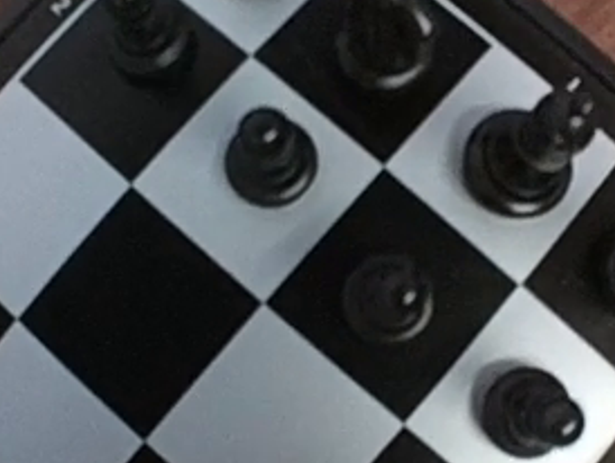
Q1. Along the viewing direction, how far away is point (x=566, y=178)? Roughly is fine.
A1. About 13 cm.

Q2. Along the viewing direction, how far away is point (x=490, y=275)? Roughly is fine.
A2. About 13 cm.

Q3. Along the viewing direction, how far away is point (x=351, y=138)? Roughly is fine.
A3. About 13 cm.

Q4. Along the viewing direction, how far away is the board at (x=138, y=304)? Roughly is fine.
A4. About 13 cm.

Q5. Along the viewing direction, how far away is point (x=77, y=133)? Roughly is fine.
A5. About 13 cm.

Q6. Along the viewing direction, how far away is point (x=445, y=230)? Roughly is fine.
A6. About 13 cm.

